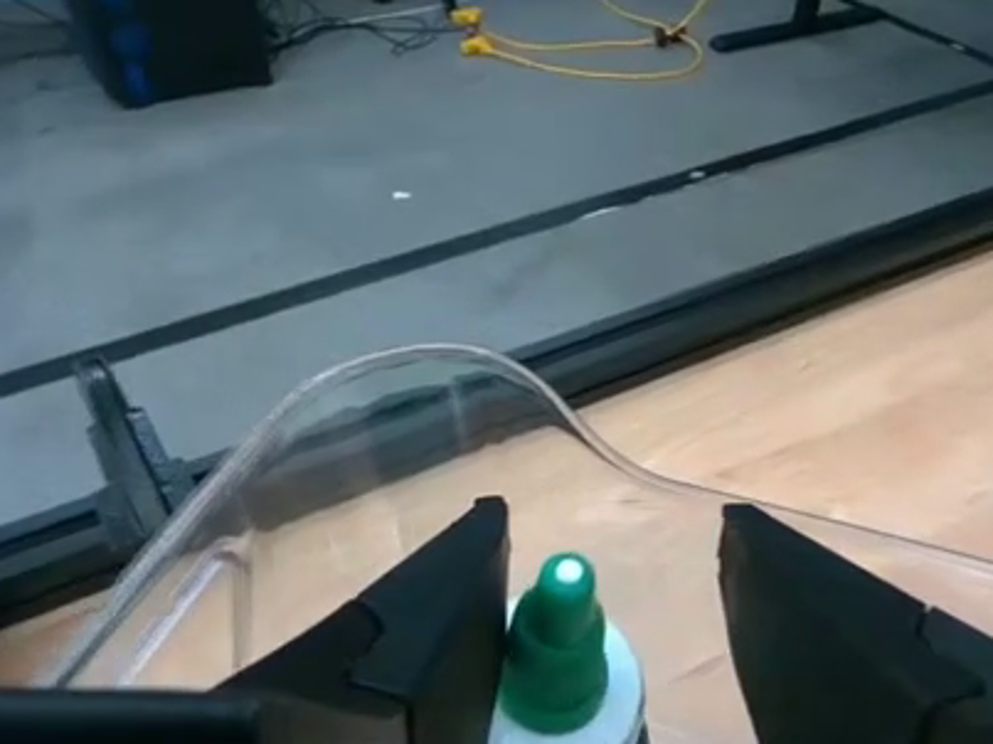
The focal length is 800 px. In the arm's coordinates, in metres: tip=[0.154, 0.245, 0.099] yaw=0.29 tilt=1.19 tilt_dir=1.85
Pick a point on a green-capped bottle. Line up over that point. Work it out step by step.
Green-capped bottle: pixel (563, 661)
Spot straight below the gripper: below the image
Offset right in the image ≈ -0.006 m
Offset up in the image ≈ -0.018 m (as if seen from straight overhead; perspective puts the point's pixel above the landing spot)
Image right, in the arm's axes = (cos(yaw), sin(yaw)) = (cos(0.29), sin(0.29)) = (0.958, 0.286)
Image up, in the arm's axes = (-sin(yaw), cos(yaw)) = (-0.286, 0.958)
Move = offset right · image right + offset up · image up = -0.006 · (0.958, 0.286) + (-0.018) · (-0.286, 0.958) = (-0.001, -0.019) m
New position = tip + move = (0.154, 0.245) + (-0.001, -0.019) = (0.153, 0.226) m
Distance to move = √((-0.001)² + (-0.019)²) = 0.019 m
Already lined up (within 0.02 m)? 0.019 < 0.02, so yes
